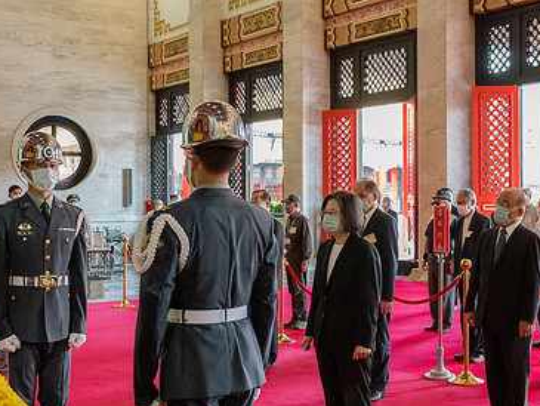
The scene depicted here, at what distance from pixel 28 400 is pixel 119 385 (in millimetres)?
2750

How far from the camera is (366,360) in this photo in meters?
4.17

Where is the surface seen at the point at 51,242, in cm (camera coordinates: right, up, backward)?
(-110, -21, -425)

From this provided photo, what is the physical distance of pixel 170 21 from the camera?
61.8ft

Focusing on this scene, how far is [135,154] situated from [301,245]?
34.2 ft

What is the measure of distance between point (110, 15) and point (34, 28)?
1752mm

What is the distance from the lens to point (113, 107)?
19076 millimetres

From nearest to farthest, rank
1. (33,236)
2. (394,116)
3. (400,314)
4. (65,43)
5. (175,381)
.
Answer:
(175,381)
(33,236)
(400,314)
(65,43)
(394,116)

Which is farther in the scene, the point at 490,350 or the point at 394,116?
the point at 394,116

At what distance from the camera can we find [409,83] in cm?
1301

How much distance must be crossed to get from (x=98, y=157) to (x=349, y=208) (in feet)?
49.6

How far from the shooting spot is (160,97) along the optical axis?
19501mm

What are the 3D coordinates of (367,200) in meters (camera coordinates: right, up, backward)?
(0.92, 0.02, -7.52)

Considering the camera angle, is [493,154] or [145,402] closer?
[145,402]

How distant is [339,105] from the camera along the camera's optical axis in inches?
575

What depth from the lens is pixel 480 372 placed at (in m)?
6.87

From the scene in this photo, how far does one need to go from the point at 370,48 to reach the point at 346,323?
406 inches

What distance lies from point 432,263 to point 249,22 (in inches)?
328

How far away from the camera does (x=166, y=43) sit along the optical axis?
61.9 feet

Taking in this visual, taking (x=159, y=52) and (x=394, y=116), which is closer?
(x=159, y=52)

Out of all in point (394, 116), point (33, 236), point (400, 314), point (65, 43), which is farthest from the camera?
point (394, 116)

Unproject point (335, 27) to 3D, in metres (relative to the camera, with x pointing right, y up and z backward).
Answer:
(1.17, 3.06, -14.32)

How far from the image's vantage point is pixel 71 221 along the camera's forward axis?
4.37 m
